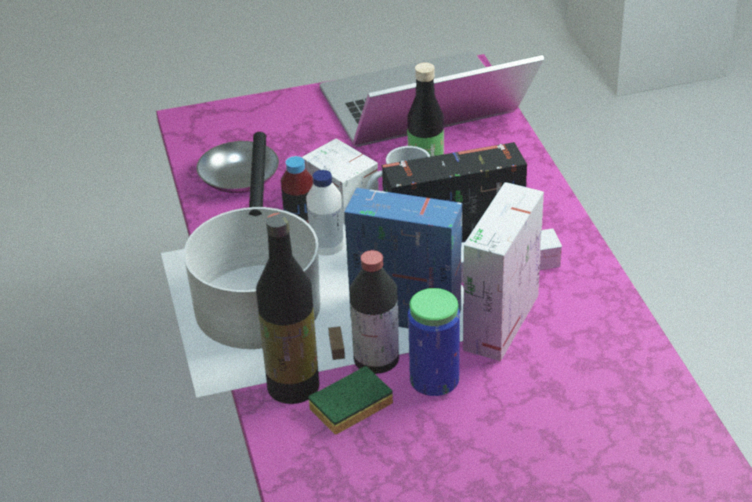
| depth excess of pixel (498,146) over the bottle at (287,320) | 0.3 m |
| the laptop at (450,92) distance from lens | 2.4 m |
| closest between pixel (103,31) and pixel (482,114) | pixel (482,114) |
| depth at the pot at (241,263) | 2.2 m |
| the laptop at (450,92)–the bottle at (287,320) distance | 0.7 m |
